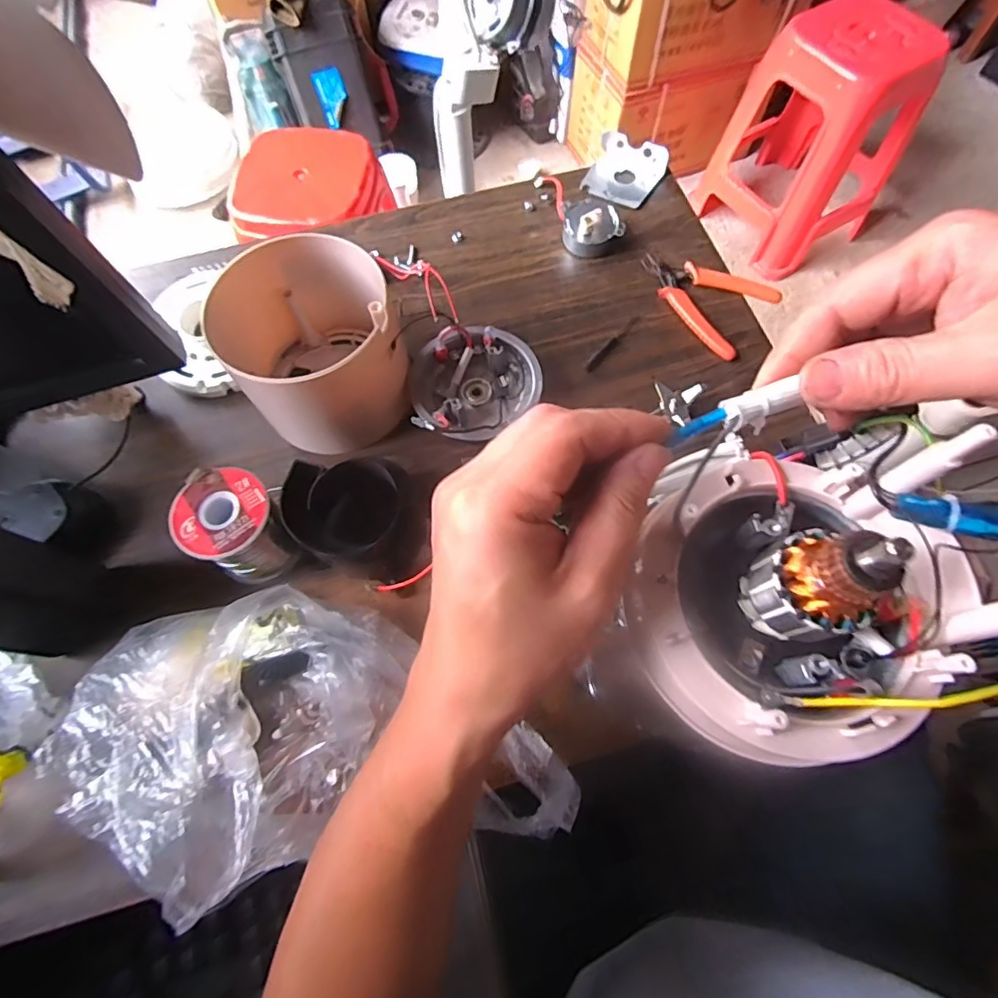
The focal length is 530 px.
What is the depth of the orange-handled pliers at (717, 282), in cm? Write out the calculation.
Edges: (642, 259), (781, 297)
Real size across the view ≈ 13.1 cm
Apparent size = √((781 - 642)² + (297 - 259)²) = 144 px
Distance = focal length × real size / apparent size = 530 × 13.1 / 144 = 48.2 cm
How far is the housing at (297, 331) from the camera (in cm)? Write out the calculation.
Edges: (308, 231), (308, 454)
Real size across the view ≈ 17.0 cm
Apparent size = 454 - 231 = 223 px
Distance = focal length × real size / apparent size = 530 × 17.0 / 223 = 40.4 cm
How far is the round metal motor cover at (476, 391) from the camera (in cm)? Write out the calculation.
Edges: (409, 384), (544, 384)
Real size across the view ≈ 10.9 cm
Apparent size = 544 - 409 = 135 px
Distance = focal length × real size / apparent size = 530 × 10.9 / 135 = 42.8 cm
